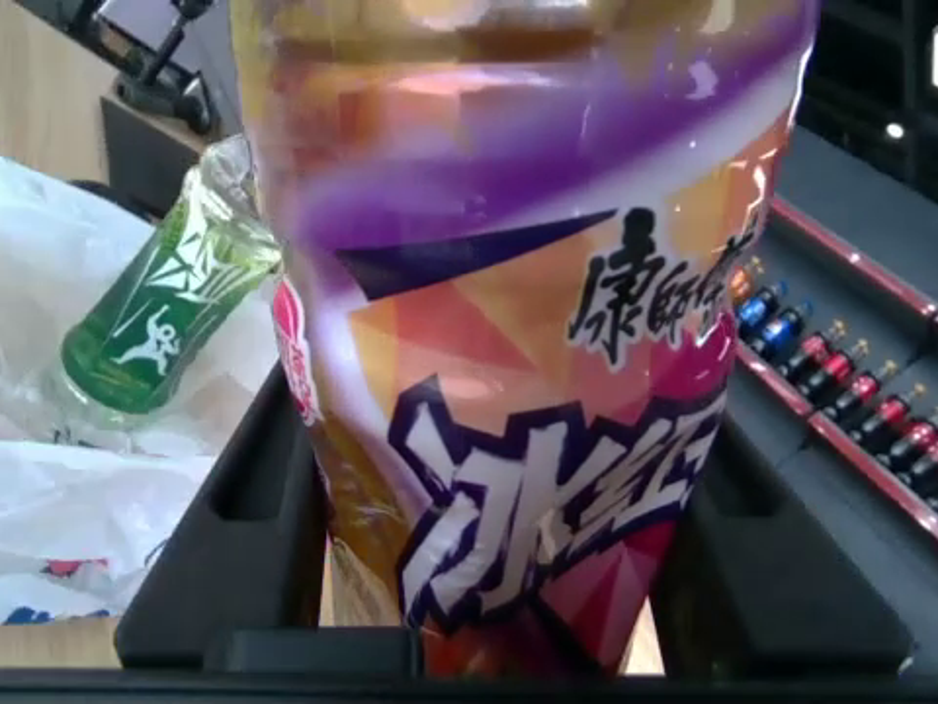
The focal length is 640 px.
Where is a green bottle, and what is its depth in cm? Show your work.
Location: (210, 255)
Opposite edges: (132, 263), (216, 327)
Apparent span = sqrt((216 - 132)^2 + (327 - 263)^2) = 106 px
Real span: about 5.0 cm
Distance = focal length * real span / apparent span = 640 * 5.0 / 106 = 30.2 cm
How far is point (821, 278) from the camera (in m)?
1.807
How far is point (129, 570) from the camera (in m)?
0.259
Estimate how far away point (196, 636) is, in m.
0.064
